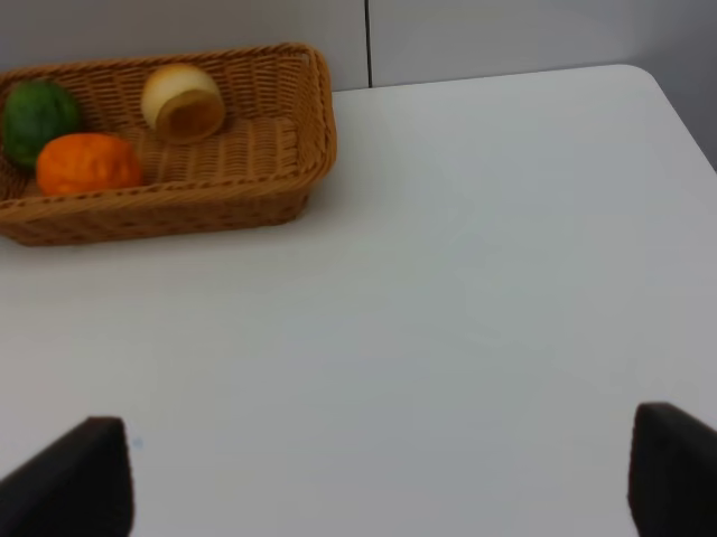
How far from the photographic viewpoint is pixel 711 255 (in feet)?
1.63

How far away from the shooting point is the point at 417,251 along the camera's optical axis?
52.2 centimetres

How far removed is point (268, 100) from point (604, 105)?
31.5 centimetres

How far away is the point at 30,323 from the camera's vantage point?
0.50 m

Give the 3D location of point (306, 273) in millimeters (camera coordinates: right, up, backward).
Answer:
(-38, 0, -513)

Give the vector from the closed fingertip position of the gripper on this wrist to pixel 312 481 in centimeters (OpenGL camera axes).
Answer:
(-3.1, -9.2, -28.0)

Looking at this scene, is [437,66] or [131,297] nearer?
[131,297]

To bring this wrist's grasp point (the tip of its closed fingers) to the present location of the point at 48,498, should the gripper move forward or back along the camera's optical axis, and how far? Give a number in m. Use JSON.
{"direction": "back", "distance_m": 0.027}

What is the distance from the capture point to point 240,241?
541 millimetres

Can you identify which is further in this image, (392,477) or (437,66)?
(437,66)

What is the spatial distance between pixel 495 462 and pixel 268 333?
17.7 cm

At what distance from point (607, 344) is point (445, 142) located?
0.25 metres

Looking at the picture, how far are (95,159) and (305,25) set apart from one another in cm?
23.5

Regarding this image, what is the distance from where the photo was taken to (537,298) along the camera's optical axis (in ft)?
1.58

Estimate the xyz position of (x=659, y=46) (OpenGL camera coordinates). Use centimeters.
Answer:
(29.9, 22.3, -67.1)

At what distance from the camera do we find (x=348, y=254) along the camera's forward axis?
0.52 metres

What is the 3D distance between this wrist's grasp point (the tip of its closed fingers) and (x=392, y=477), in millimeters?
292

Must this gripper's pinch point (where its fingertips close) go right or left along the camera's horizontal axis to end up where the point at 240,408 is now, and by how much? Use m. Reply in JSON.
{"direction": "left", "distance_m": 0.079}

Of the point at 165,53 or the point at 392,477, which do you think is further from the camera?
the point at 165,53

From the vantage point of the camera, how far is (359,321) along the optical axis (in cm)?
47.8

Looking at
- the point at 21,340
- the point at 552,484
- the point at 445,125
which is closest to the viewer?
the point at 552,484

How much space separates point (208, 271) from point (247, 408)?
130 millimetres

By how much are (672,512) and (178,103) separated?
0.56m

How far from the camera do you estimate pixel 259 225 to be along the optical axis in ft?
1.79

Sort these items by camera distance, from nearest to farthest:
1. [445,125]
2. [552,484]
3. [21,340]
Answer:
1. [552,484]
2. [21,340]
3. [445,125]

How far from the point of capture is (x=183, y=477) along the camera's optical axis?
1.339ft

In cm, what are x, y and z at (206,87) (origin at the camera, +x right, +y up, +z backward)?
(-13.3, 16.5, -60.3)
